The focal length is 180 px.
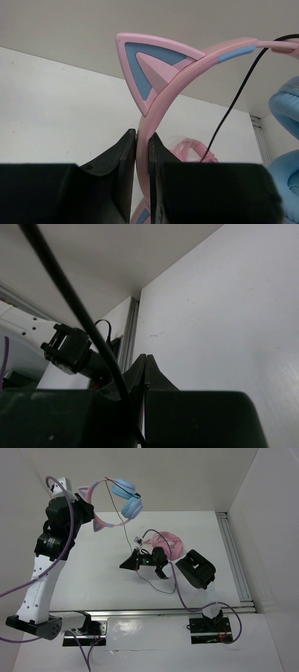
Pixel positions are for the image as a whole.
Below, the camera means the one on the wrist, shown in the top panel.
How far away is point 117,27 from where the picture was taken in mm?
520

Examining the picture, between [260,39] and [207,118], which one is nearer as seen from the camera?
[260,39]

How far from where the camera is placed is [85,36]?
0.552m

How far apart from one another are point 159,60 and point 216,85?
69.5cm

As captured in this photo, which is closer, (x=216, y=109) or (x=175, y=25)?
(x=175, y=25)

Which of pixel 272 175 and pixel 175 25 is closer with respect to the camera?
pixel 272 175

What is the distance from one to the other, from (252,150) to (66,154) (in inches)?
29.69

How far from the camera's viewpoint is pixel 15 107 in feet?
1.736

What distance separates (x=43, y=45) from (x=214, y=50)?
0.645m

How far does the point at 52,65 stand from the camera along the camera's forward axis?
63.5 cm

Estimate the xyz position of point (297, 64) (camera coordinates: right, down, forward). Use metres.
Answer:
(0.504, -0.168, 0.619)

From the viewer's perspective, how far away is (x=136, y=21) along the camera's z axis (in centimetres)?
50.1

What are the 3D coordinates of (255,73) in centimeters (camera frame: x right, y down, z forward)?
(39.1, -14.7, 67.0)

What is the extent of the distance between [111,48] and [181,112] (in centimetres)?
36.6

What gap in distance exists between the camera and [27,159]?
482mm

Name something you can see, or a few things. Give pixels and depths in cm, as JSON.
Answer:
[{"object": "pink headband", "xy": [159, 100], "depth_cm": 11.1}, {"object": "cat ear", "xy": [145, 60], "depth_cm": 10.3}]

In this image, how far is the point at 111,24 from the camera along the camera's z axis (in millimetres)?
513

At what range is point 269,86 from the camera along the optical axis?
734mm
